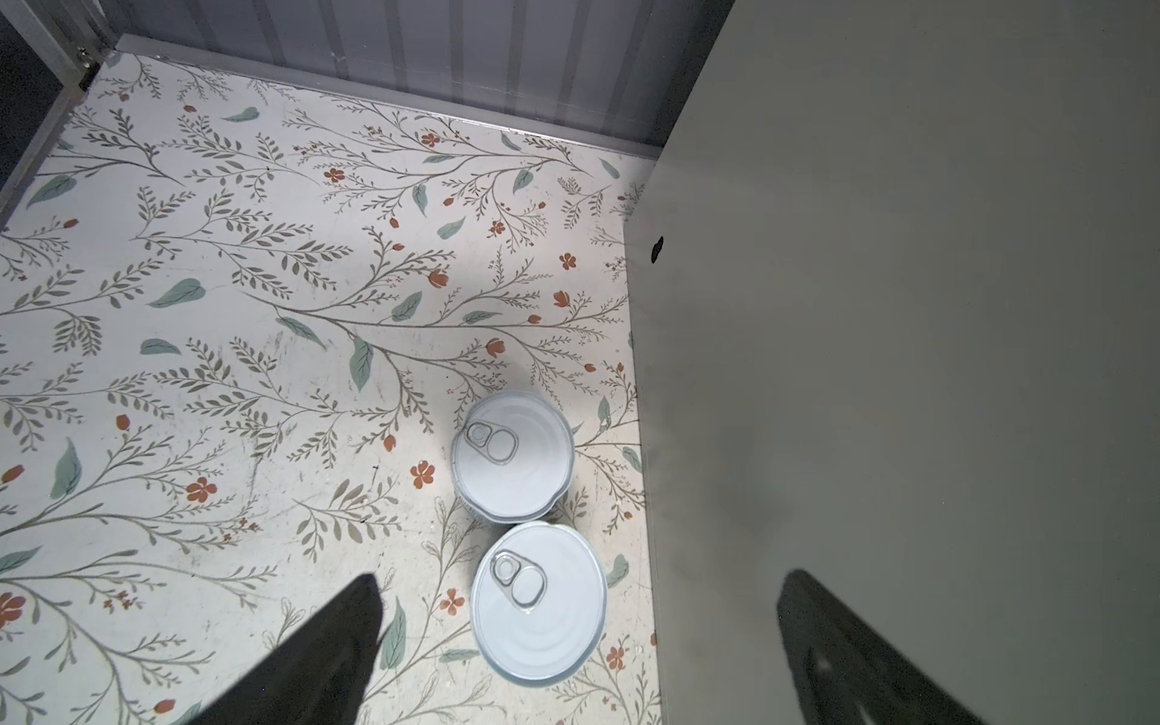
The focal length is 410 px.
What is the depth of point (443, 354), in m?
0.319
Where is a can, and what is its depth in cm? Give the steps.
Location: (538, 587)
Edge pixels: (472, 593), (605, 615)
Span in the image = √((605 - 472)² + (615 - 593)²) = 135 px
Physical span ≈ 7.4 cm
Depth = focal length · physical span / span in the image = 410 · 7.4 / 135 = 22.5 cm
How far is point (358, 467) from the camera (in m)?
0.276
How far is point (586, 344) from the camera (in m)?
0.355
